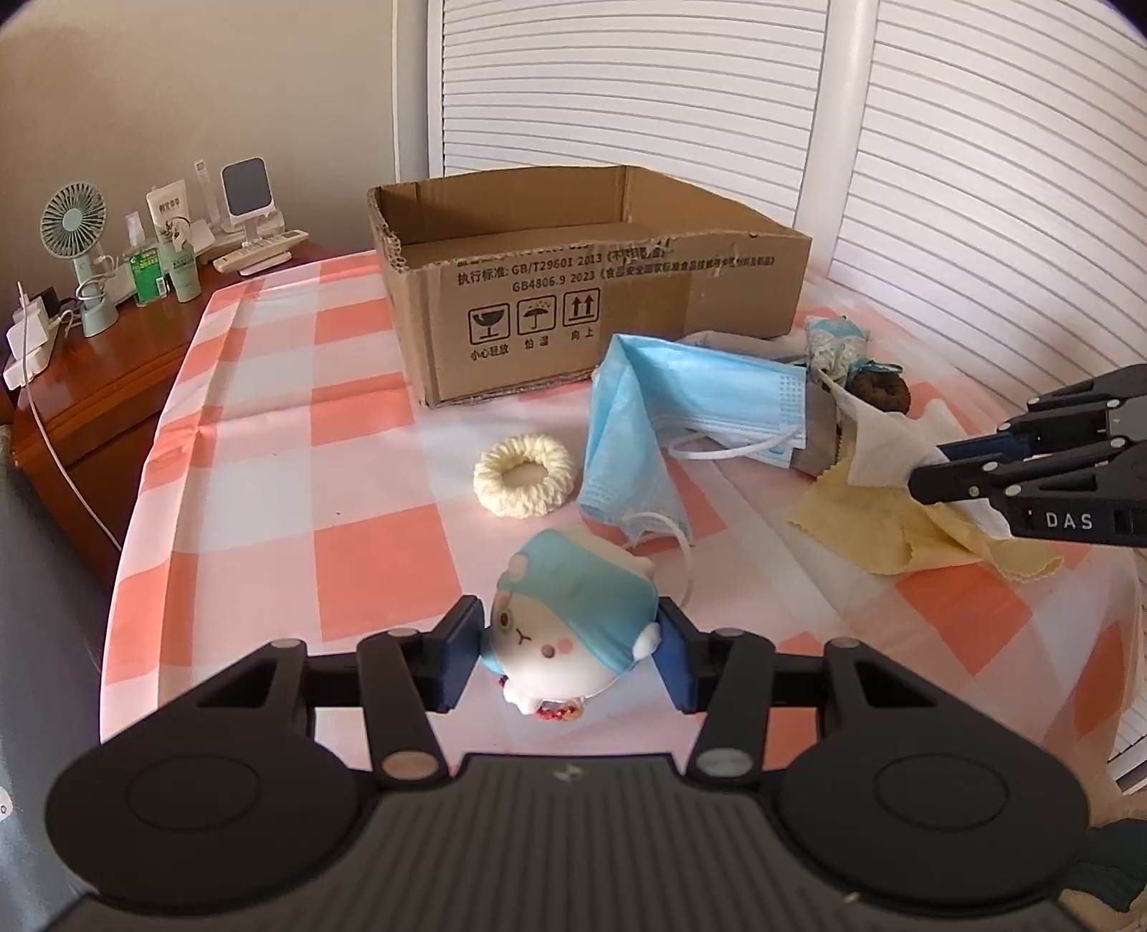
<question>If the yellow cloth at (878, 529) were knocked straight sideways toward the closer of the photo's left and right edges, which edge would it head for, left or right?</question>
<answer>right</answer>
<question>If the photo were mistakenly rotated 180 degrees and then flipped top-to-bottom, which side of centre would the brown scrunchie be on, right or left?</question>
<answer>left</answer>
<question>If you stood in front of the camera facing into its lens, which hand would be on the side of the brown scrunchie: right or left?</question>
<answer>left</answer>
